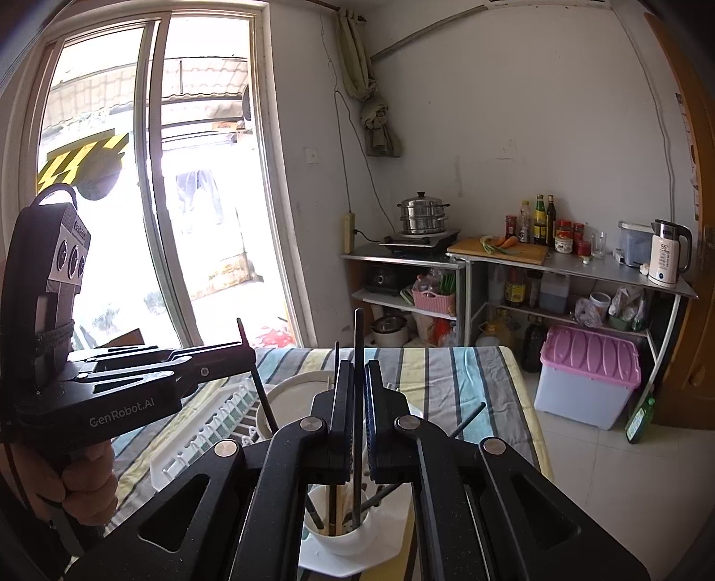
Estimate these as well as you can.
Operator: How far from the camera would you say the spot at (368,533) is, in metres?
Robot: 0.193 m.
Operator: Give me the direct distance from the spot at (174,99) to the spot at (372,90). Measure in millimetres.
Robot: 2046 mm.
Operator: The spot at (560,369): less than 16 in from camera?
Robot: No.
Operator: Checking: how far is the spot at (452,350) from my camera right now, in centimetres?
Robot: 54.1 cm.
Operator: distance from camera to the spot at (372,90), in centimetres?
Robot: 137.0 cm.
